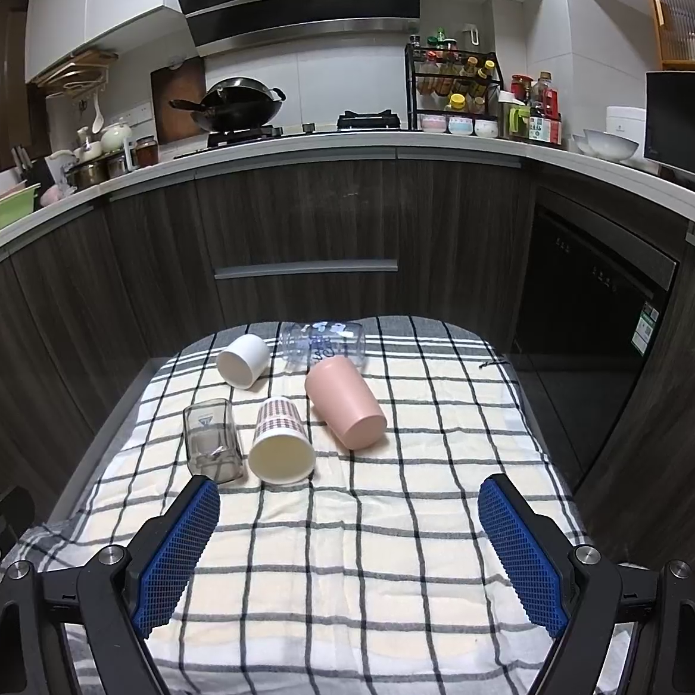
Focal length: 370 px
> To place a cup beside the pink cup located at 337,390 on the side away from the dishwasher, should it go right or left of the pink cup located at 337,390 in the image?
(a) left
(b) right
a
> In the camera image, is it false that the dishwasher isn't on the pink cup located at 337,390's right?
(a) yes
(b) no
a
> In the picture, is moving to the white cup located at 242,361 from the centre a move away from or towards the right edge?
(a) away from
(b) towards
a
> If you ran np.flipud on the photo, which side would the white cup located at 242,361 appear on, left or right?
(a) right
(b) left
b
